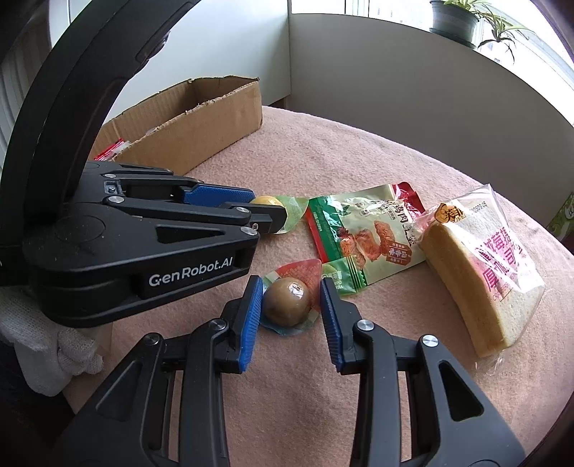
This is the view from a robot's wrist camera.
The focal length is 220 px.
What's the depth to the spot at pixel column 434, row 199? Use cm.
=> 17.3 cm
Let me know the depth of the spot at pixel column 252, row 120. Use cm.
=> 23.4 cm
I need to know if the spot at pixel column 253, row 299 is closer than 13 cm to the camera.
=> yes
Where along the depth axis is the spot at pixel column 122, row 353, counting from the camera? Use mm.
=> 95 mm
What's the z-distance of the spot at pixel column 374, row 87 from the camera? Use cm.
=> 52.3 cm
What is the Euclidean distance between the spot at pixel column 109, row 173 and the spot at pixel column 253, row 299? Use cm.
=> 10.5 cm
